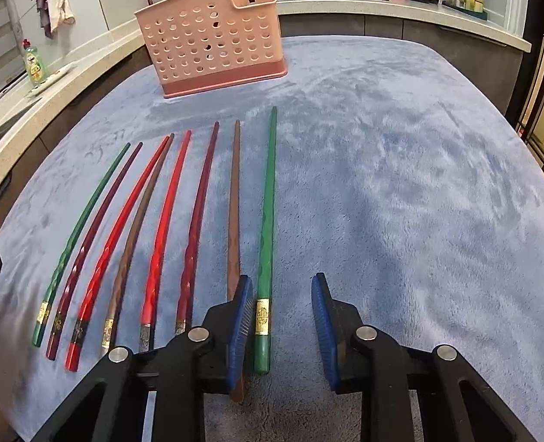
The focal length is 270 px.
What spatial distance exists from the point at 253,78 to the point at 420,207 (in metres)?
0.272

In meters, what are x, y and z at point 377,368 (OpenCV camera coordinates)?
(0.028, 0.040, 0.061)

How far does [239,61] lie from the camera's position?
0.995 ft

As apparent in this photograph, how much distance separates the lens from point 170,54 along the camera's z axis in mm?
290

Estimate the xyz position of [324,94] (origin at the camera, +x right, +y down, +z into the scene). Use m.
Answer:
(0.056, -0.139, 0.268)

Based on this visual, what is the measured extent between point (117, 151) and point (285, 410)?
1.011 feet

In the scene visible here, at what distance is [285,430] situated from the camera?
9.7 cm

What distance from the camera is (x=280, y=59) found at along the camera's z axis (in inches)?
12.08

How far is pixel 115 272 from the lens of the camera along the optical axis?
0.551ft

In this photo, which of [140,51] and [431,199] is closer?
[431,199]

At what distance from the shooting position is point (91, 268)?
17.4 centimetres

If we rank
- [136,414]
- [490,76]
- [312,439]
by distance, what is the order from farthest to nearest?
1. [490,76]
2. [312,439]
3. [136,414]

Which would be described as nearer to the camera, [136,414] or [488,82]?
[136,414]

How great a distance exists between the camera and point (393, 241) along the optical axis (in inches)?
5.78

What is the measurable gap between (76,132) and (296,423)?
504mm

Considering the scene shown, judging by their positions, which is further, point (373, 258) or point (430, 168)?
point (430, 168)

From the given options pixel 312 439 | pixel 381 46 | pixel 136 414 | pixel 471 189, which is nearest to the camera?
pixel 136 414

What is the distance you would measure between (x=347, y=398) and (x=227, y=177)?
17.2 cm

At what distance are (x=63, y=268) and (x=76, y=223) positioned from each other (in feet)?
0.172

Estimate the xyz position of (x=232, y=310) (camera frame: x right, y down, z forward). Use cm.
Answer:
(-1.5, 3.3, 9.4)

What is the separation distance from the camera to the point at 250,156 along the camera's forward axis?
0.218 m

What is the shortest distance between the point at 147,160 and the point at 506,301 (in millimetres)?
317

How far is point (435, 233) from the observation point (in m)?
0.145
